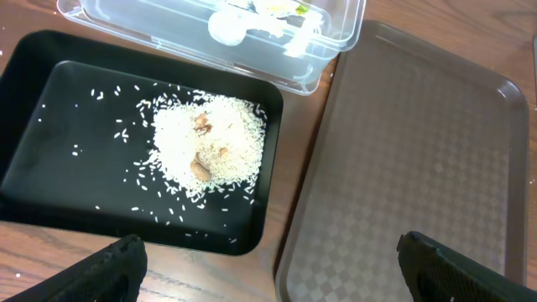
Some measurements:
sideways move to the black tray at (x=56, y=184) (millimetres; use signs: + is left) ... 219
fingertip plane to the black tray at (x=56, y=184) (millimetres) ... 162
